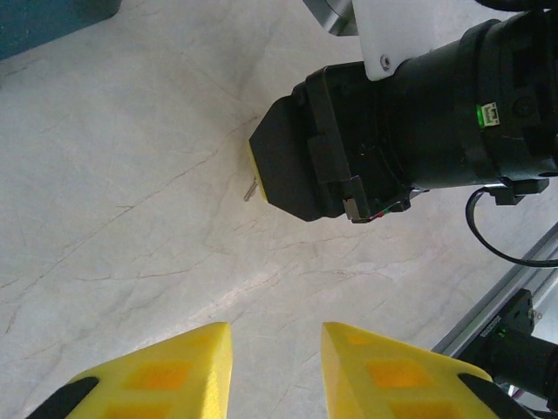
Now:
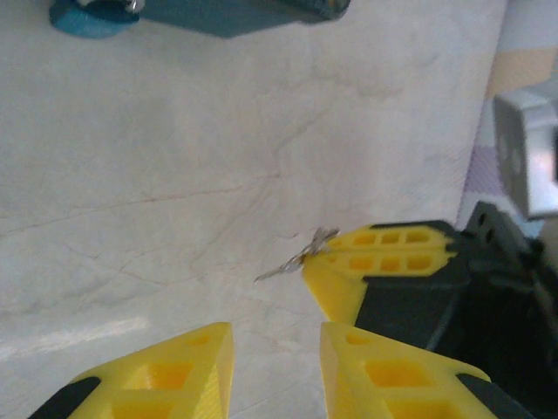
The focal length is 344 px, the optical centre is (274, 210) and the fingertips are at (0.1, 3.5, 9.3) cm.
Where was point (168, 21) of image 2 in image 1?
[35, 43]
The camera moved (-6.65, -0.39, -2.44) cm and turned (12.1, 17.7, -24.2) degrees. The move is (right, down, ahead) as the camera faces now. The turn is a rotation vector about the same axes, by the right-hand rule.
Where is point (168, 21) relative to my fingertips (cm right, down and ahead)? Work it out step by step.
Match in image 1: (35, 43)
Lens distortion: small
With the camera's turn undone = (35, 43) rotated by (-12.1, -17.7, 24.2) degrees = (-21, -21)
Parallax in x = -21 - 168 = -189 px
Pixels from centre = -21 - 274 = -295 px
Depth = (focal length * move right - pixels from centre * move ahead) / parallax = (344 * (-6.65) - (-295) * (-2.44)) / (-189) = (-2287.6 - 719.8) / (-189) = -3007.4 / (-189) = 15.9 cm
Right of the camera ~ -4.9 cm
Down from the camera ~ -8.9 cm
Offset = (right, down, depth) - fingertips = (-4.9, -8.9, 15.9) - (0.1, 3.5, 9.3) = (-5.0, -12.4, 6.6) cm
Between the fingers? no
